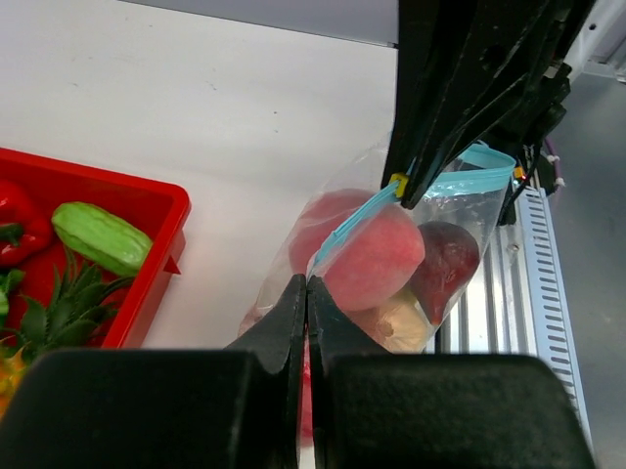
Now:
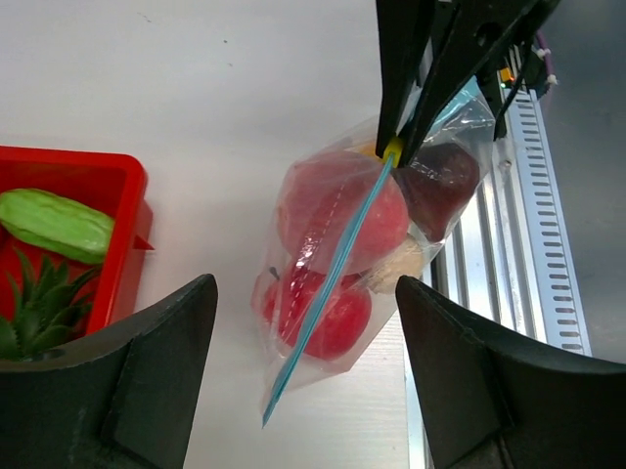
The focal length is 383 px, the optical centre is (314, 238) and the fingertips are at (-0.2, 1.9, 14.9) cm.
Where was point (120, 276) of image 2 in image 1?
[147, 290]
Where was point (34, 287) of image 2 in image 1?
[73, 283]
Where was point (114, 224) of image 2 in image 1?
[153, 244]
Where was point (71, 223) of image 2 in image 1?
[116, 236]
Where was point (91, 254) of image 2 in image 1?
[126, 267]
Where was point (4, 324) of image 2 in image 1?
[40, 310]
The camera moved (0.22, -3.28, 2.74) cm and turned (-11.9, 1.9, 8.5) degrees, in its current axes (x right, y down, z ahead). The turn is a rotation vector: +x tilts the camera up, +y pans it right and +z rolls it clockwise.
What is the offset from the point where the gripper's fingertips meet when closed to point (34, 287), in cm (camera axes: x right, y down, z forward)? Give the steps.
Match in image 1: (73, 283)
Lens distortion: small
Corrected for the turn = (73, 283) rotated by (11.9, -1.9, -8.5) degrees = (62, 240)
Shift in y = 240 - 287 = -47 px
Pixels from centre = 240 - 238 = 2 px
Depth = (focal length * move down - pixels from centre * move ahead) / shift = (383 * (-3.28) - 2 * 2.74) / (-47) = (-1256.24 - 5.48) / (-47) = -1261.72 / (-47) = 26.8 cm
Right of the camera: about -19.9 cm
Down from the camera: about 3.6 cm
Offset = (right, down, depth) - fingertips = (-19.9, 3.6, 26.8) - (-0.2, 1.9, 14.9) = (-19.7, 1.7, 11.9) cm
Between the fingers? no
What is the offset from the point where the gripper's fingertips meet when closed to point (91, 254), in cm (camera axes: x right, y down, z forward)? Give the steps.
Match in image 1: (126, 267)
Lens distortion: small
Corrected for the turn = (126, 267) rotated by (11.9, -1.9, -8.5) degrees = (111, 216)
Shift in y = 216 - 254 = -38 px
Pixels from centre = 216 - 238 = -22 px
Depth = (focal length * move down - pixels from centre * move ahead) / shift = (383 * (-3.28) - (-22) * 2.74) / (-38) = (-1256.24 - (-60.28)) / (-38) = -1195.96 / (-38) = 31.5 cm
Right of the camera: about -18.5 cm
Down from the camera: about 1.4 cm
Offset = (right, down, depth) - fingertips = (-18.5, 1.4, 31.5) - (-0.2, 1.9, 14.9) = (-18.3, -0.5, 16.6) cm
Between the fingers? no
